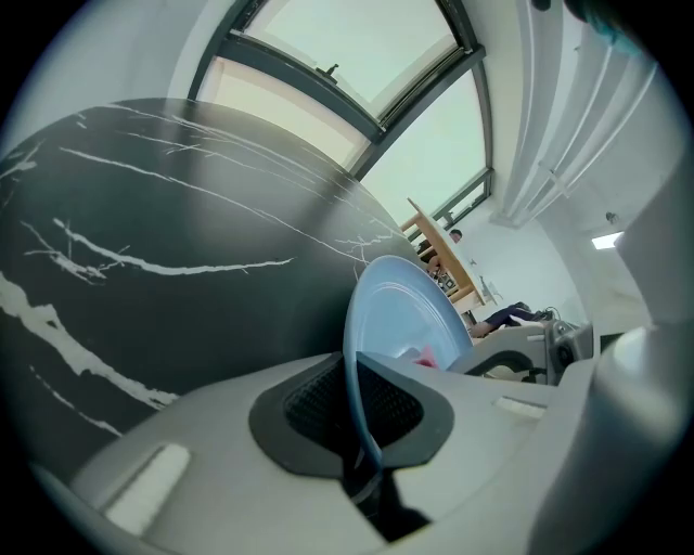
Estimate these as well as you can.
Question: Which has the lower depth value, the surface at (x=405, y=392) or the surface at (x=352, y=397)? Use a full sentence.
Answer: Of the surface at (x=405, y=392) and the surface at (x=352, y=397), nearest the camera position is the surface at (x=405, y=392).

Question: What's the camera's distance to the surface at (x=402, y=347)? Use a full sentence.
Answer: The surface at (x=402, y=347) appears at a camera distance of 154 mm.

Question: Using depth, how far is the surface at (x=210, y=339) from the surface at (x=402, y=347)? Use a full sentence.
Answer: Between the surface at (x=210, y=339) and the surface at (x=402, y=347), the distance is 160 mm.

